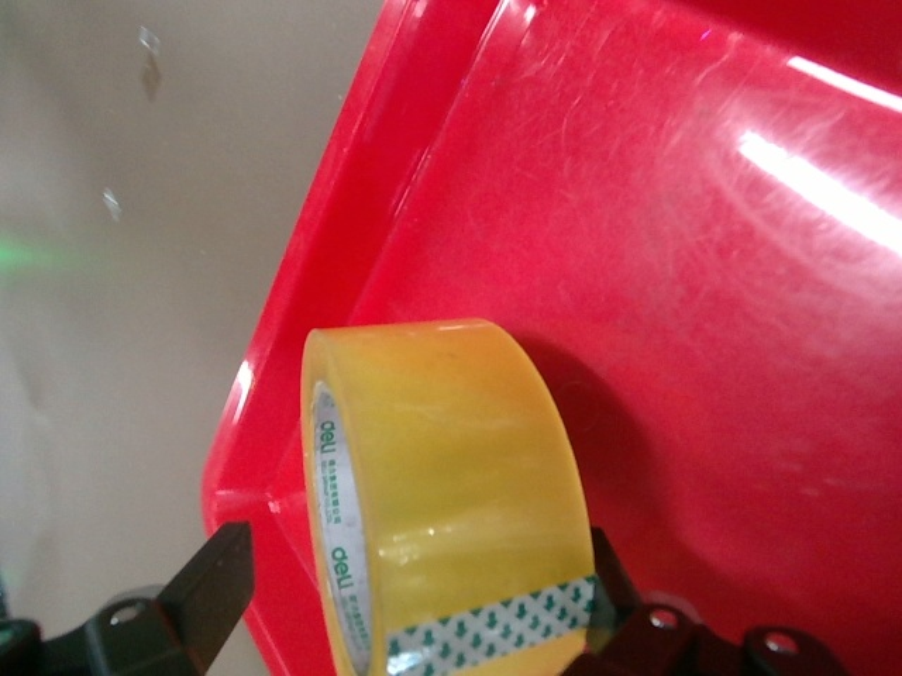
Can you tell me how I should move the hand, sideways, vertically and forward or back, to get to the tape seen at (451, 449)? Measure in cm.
right by 1.0 cm, up by 4.0 cm, back by 3.7 cm
